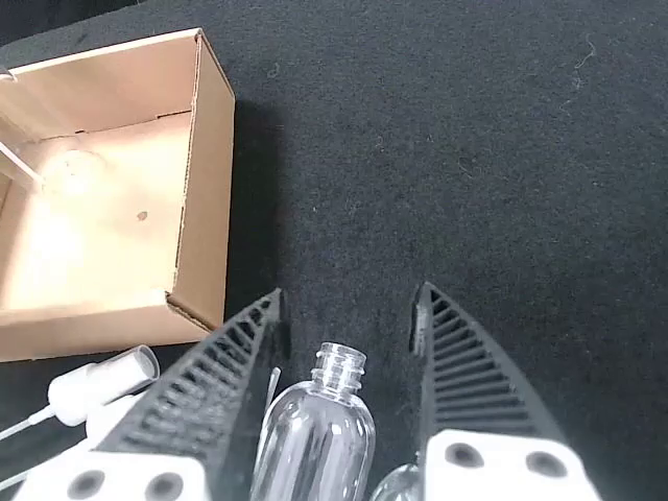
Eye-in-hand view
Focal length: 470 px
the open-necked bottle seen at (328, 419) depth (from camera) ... 0.165 m
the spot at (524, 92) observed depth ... 0.246 m
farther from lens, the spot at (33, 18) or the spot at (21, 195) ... the spot at (33, 18)
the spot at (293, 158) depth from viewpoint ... 0.261 m
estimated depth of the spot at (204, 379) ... 0.096 m
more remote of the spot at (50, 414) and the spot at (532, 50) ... the spot at (532, 50)
